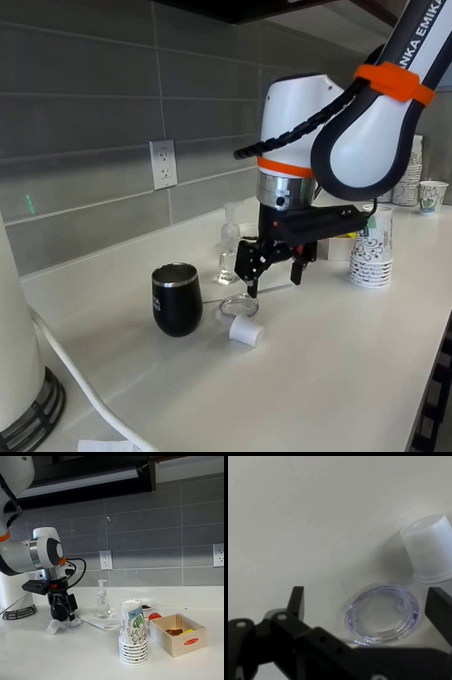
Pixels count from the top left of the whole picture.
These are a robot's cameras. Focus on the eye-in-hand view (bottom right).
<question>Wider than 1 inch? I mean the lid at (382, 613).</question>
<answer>Yes.</answer>
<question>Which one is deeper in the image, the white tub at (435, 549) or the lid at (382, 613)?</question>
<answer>lid</answer>
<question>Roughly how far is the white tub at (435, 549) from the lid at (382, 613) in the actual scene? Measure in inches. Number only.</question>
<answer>4.1</answer>
